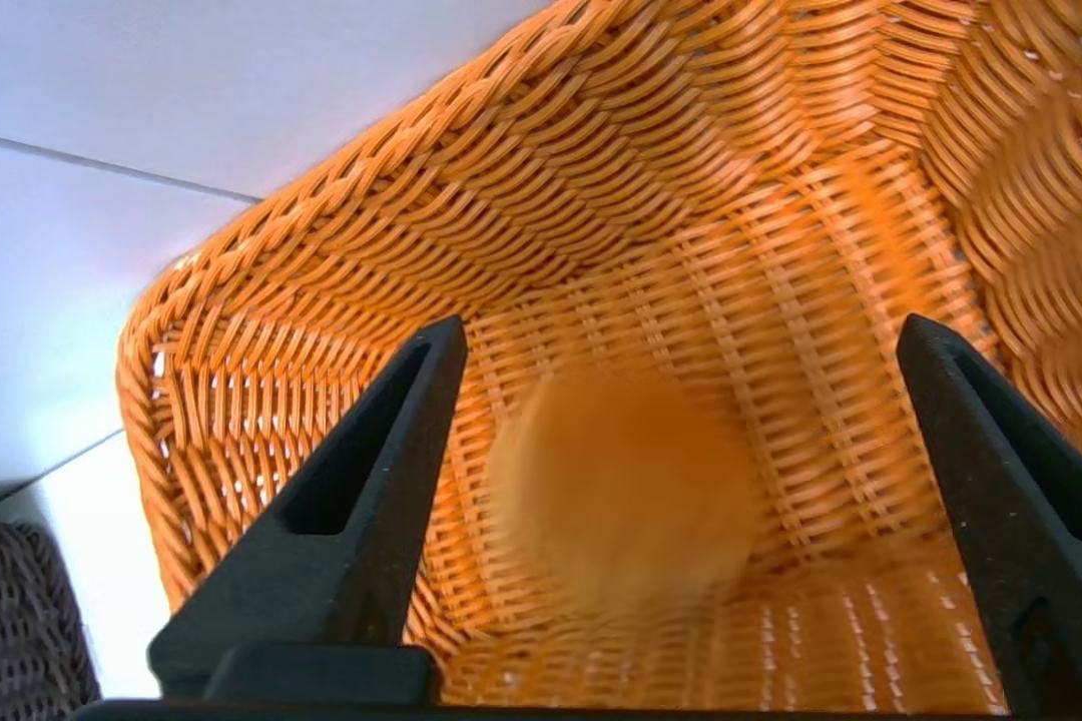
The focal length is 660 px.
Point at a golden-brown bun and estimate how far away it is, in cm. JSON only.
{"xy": [622, 490], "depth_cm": 23.2}
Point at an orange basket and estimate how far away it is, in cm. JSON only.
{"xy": [778, 151], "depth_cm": 20.0}
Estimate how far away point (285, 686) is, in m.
0.063
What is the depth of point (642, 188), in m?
0.205
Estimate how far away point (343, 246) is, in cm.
19.9
